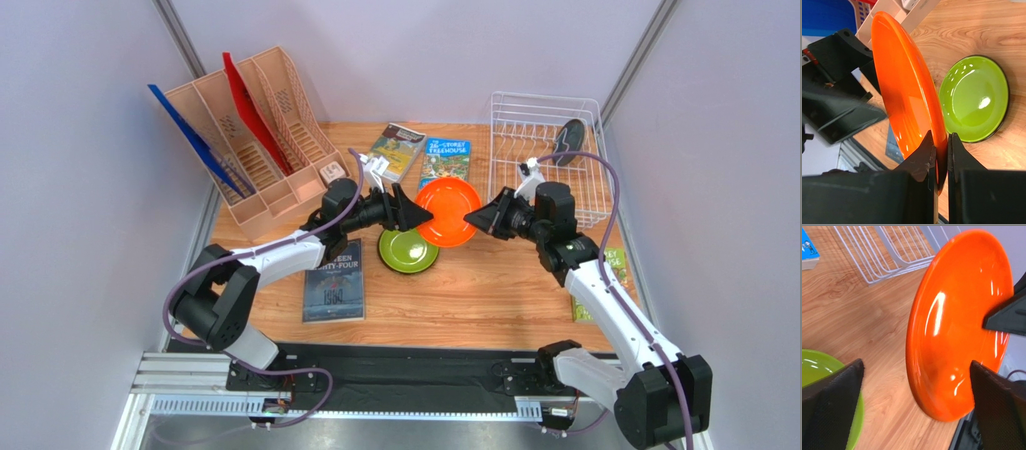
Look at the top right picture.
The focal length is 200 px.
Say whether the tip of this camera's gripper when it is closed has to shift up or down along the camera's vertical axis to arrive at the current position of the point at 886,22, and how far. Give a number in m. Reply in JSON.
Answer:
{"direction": "up", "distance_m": 0.079}

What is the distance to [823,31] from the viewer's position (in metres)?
0.60

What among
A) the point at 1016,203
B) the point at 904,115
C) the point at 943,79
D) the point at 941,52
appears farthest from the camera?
the point at 941,52

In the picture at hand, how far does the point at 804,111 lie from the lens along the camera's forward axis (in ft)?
0.70

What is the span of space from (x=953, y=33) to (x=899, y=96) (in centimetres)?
27.8

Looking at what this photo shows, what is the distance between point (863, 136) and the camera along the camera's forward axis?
2.428ft

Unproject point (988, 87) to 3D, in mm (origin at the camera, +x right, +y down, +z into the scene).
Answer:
(130, -42, 332)

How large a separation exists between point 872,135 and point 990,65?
0.47 metres

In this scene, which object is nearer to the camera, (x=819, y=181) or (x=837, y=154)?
(x=819, y=181)

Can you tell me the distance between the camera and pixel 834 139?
0.764 feet

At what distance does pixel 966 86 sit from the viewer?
0.37 meters

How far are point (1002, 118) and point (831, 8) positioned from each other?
0.58 metres

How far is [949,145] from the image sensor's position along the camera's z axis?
10.6cm

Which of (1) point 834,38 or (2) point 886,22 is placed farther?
(1) point 834,38

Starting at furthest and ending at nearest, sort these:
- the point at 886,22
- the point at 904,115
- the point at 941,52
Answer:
the point at 941,52 > the point at 904,115 > the point at 886,22

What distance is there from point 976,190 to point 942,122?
0.244ft

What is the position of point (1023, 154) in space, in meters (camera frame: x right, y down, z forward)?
(0.168, 0.066, 0.286)

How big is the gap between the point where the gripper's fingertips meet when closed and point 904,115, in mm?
74

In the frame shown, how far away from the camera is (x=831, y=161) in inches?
34.88

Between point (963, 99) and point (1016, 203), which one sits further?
point (963, 99)

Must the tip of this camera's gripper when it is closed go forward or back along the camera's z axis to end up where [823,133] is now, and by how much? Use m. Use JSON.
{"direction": "forward", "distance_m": 0.076}

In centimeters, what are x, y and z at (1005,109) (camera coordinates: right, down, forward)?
(14.6, -0.4, 30.1)

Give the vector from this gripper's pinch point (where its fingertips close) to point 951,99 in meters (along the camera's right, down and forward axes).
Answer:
(0.053, -0.042, 0.248)

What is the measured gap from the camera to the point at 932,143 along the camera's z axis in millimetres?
111

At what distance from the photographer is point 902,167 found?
0.268 feet

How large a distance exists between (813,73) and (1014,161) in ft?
1.00

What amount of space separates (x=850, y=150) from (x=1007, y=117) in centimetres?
63.8
